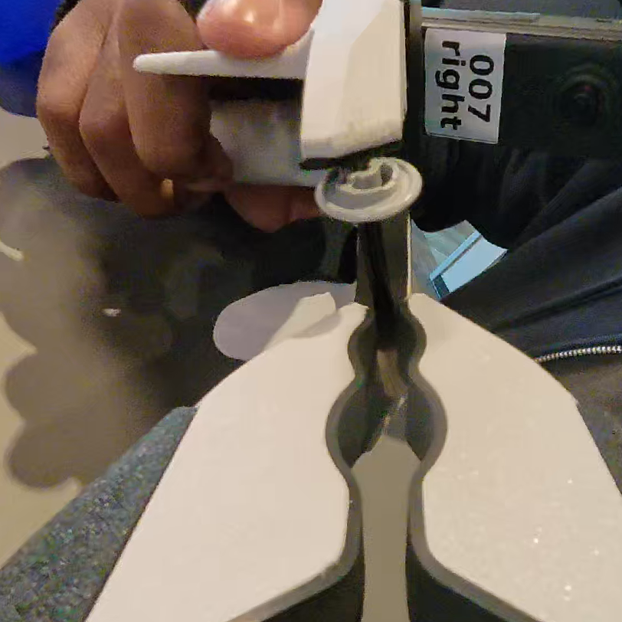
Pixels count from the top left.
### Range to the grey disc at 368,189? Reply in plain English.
The depth of the grey disc at 368,189 is 11.2 centimetres.

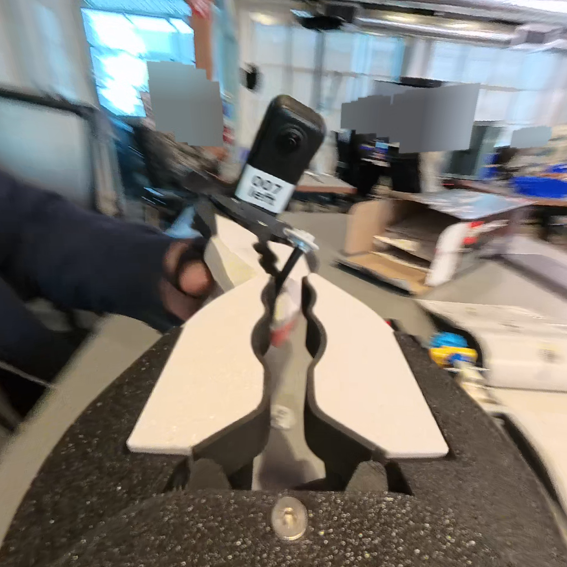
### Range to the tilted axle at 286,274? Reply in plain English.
The depth of the tilted axle at 286,274 is 14.7 centimetres.

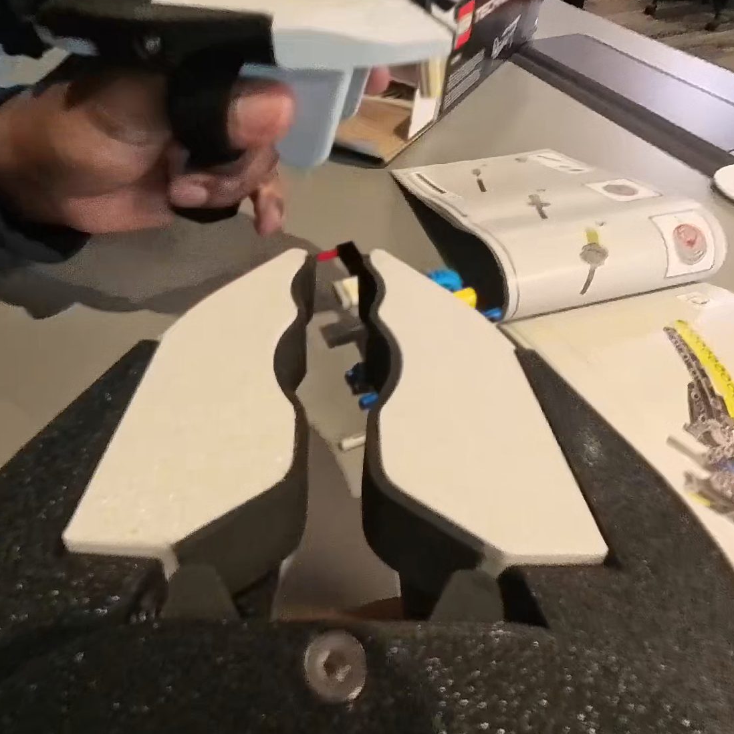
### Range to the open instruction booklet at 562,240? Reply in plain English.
The depth of the open instruction booklet at 562,240 is 26.9 centimetres.

